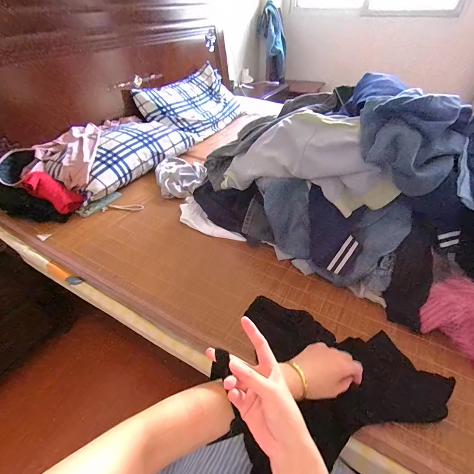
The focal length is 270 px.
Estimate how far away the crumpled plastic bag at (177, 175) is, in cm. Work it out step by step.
Edge pixels: (155, 175), (206, 175)
Physical size ≈ 20.6 cm
Size in the image = 206 - 155 = 51 px
Depth = focal length × physical size / size in the image = 270 × 20.6 / 51 = 109.1 cm
